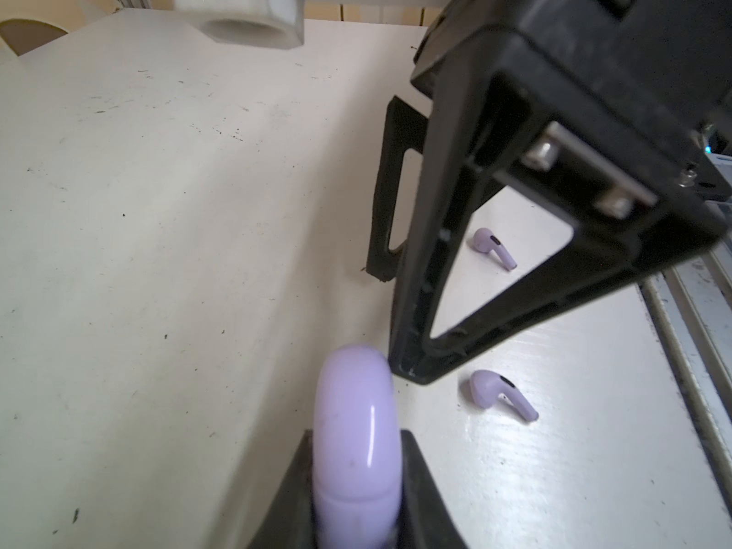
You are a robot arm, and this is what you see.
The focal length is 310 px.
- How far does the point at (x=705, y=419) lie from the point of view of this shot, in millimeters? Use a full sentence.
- Measured from the camera, the point at (x=705, y=419) is 151 millimeters away.
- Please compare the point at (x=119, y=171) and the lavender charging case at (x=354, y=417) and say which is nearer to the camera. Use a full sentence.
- Measured from the camera, the closer of the point at (x=119, y=171) and the lavender charging case at (x=354, y=417) is the lavender charging case at (x=354, y=417).
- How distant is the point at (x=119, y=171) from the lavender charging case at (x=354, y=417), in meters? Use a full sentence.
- Going straight from the lavender charging case at (x=354, y=417) to the point at (x=119, y=171) covers 0.305 meters.
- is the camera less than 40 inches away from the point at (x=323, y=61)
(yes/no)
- Yes
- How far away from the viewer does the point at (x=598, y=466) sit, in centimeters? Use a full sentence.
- The point at (x=598, y=466) lies at roughly 14.0 centimeters from the camera.
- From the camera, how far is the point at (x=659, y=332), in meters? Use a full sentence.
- The z-distance from the camera to the point at (x=659, y=332) is 0.181 meters.
